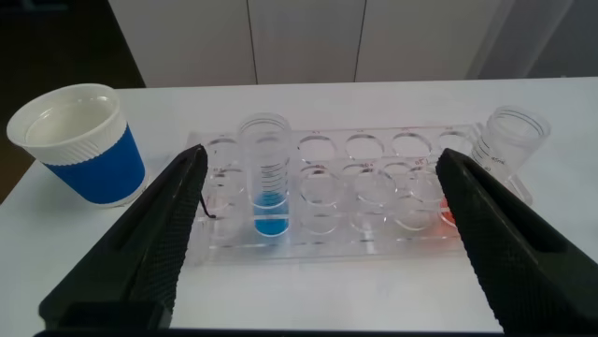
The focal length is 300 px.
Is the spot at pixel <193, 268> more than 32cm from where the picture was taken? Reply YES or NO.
NO
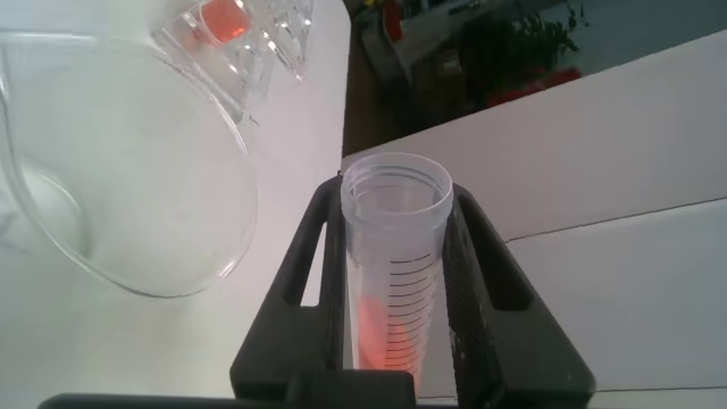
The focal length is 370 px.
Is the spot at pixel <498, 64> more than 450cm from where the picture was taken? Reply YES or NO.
NO
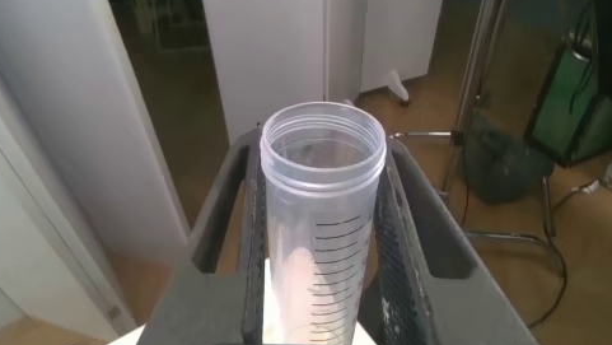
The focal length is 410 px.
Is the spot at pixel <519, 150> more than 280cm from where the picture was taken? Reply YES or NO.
NO
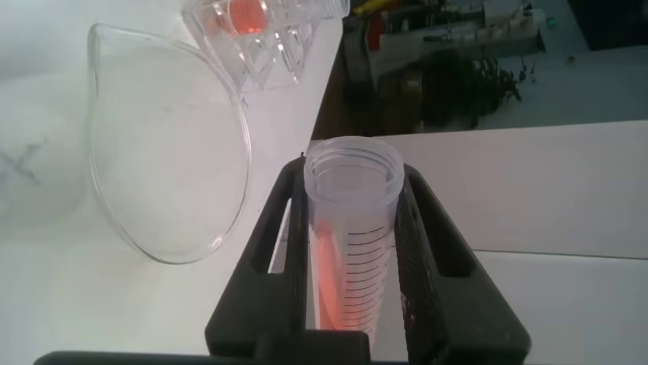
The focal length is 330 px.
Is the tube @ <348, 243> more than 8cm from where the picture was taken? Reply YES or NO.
YES
